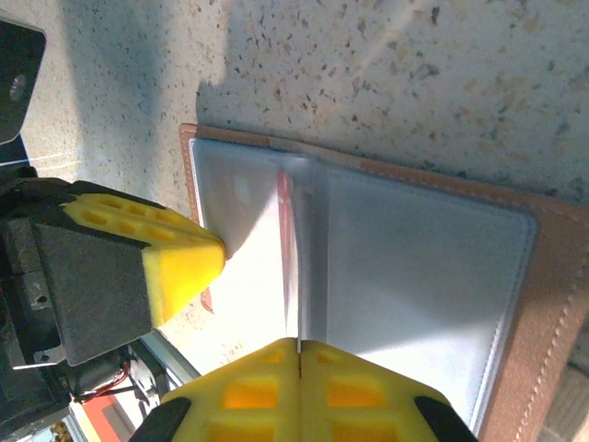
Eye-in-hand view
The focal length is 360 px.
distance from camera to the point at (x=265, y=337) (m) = 0.17
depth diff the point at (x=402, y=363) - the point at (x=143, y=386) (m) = -0.27
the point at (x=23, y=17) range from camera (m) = 0.30
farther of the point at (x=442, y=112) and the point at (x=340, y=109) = point at (x=340, y=109)
